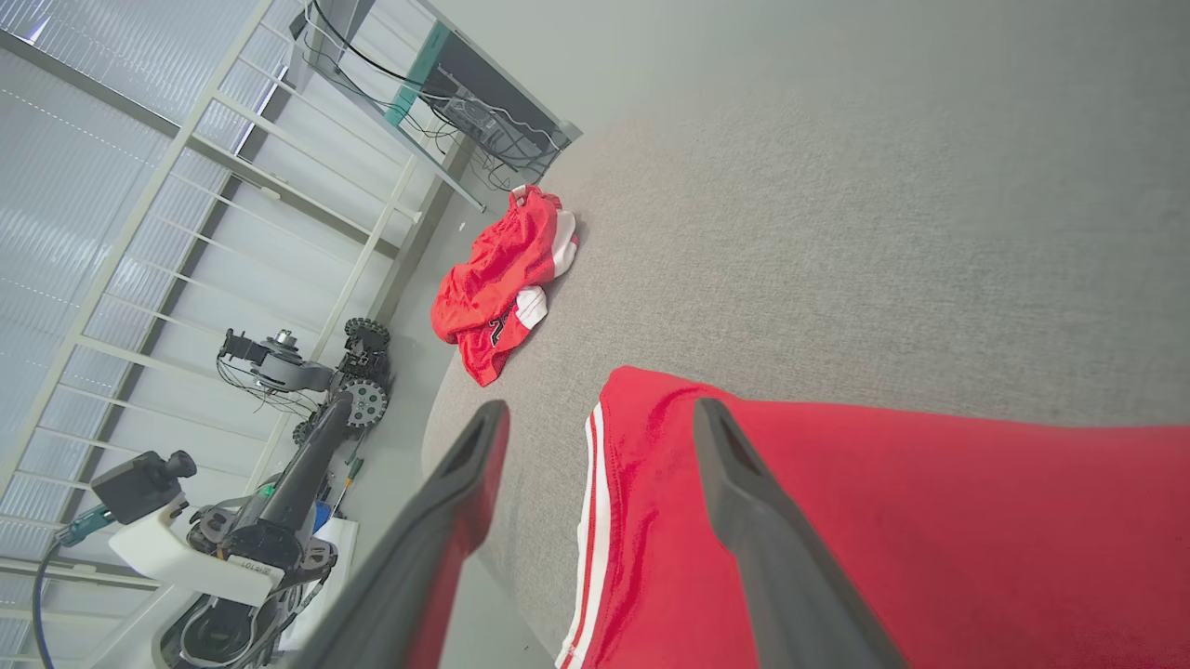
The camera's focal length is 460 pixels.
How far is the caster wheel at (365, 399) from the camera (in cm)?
168.0
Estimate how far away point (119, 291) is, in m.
1.68
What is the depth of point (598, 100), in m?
0.92
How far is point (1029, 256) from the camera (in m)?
0.17
